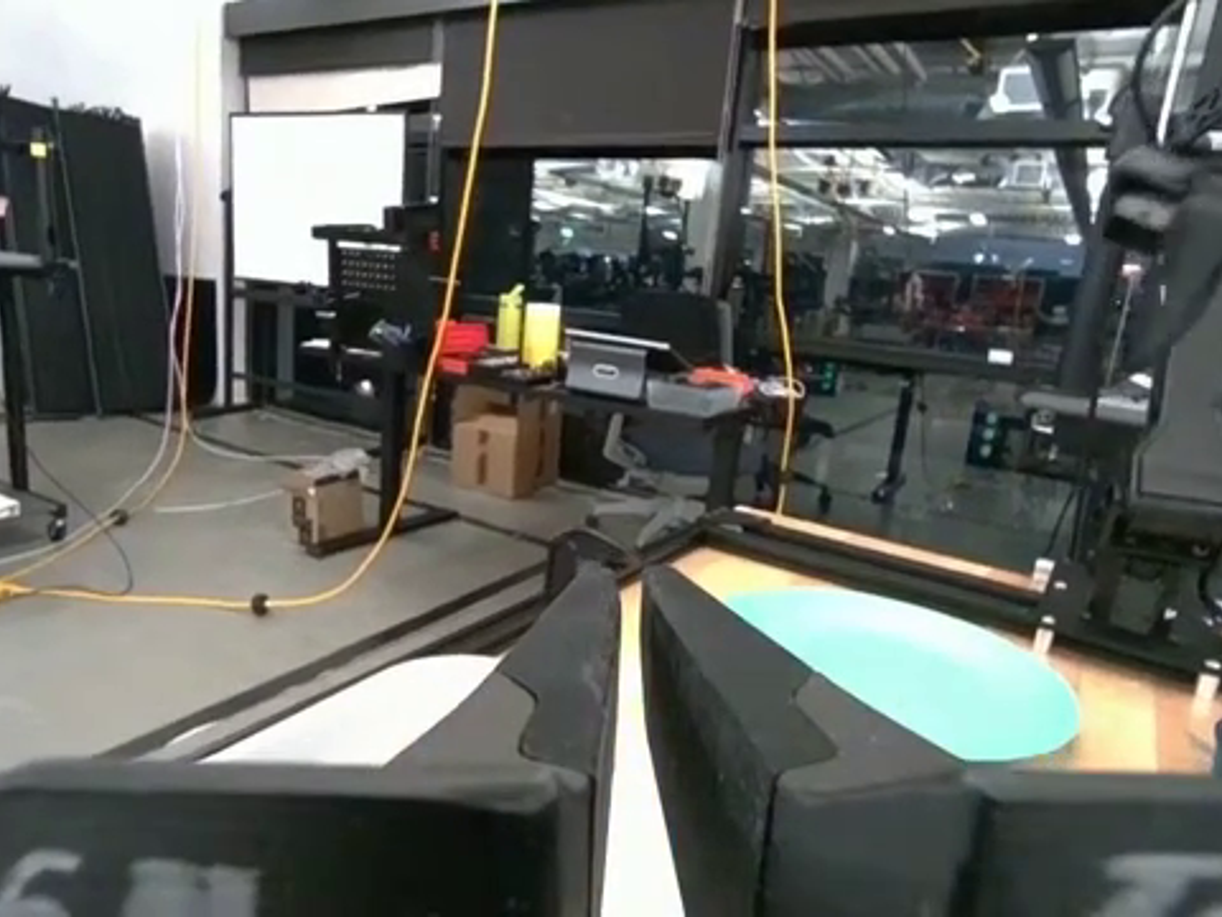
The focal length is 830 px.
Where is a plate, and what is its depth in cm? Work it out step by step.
Location: (933, 671)
Edge pixels: (787, 591), (1064, 743)
Size in pixels = sqrt((1064 - 787)**2 + (743 - 591)**2) = 316 px
Actual size ~ 24.4 cm
Depth = focal length * actual size / size in pixels = 830 * 24.4 / 316 = 64.1 cm
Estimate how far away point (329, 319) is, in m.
3.015
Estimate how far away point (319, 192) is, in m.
4.598
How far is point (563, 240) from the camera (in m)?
4.383
